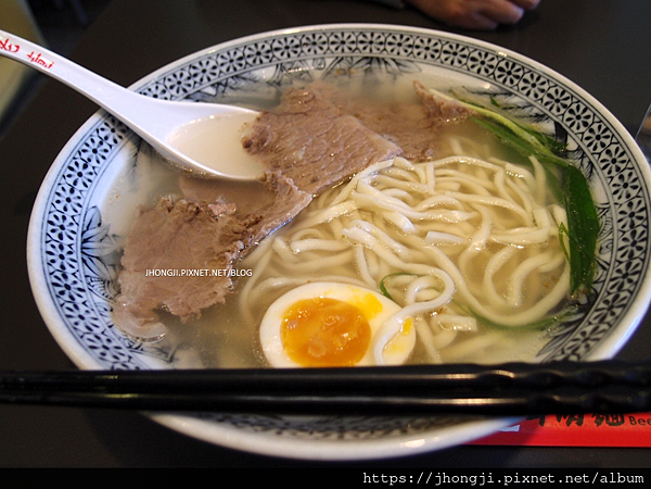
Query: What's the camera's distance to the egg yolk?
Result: Approximately 7.8 inches.
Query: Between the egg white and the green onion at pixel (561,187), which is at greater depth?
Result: It's the green onion.
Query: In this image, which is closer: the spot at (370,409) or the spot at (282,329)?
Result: Going with the spot at (370,409).
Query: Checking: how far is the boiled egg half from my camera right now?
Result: I'd say 7.8 inches.
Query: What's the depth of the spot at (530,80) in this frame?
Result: Its depth is about 10.4 inches.
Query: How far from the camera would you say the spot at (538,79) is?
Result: Close to 10.3 inches.
